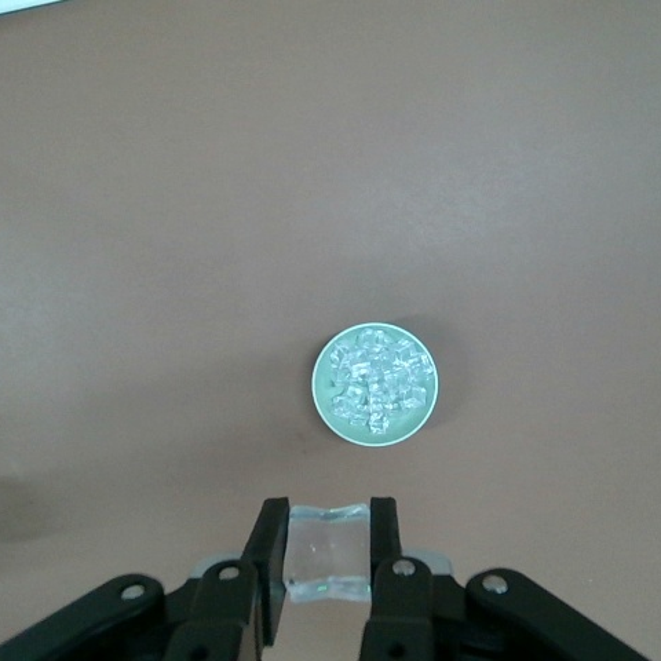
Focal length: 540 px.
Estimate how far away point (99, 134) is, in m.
0.597
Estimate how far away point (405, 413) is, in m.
0.584
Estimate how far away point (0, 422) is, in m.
0.638
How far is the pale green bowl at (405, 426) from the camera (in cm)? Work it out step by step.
Physical span ≈ 13.7 cm
Edges: (331, 428), (419, 340)
Span in the image = √((419 - 331)² + (428 - 340)²) = 124 px
Distance from the camera = focal length × physical span / span in the image = 540 × 13.7 / 124 = 59.7 cm
